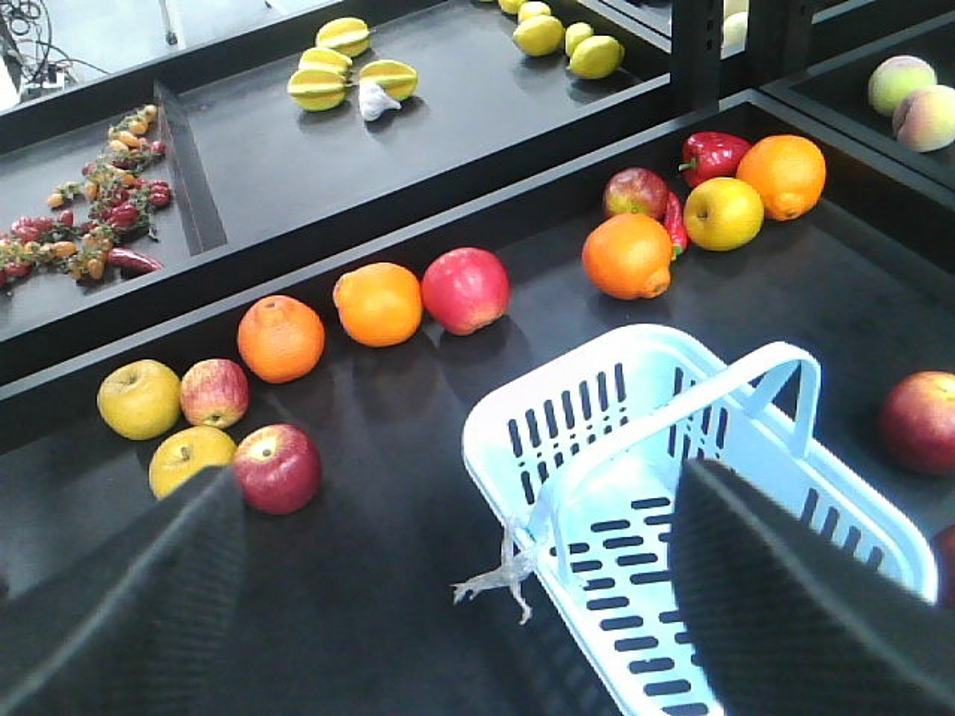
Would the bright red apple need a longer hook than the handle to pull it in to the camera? yes
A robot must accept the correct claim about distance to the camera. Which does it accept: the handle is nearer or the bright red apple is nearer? the handle is nearer
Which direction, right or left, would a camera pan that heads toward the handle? right
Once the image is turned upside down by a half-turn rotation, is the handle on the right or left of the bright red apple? left
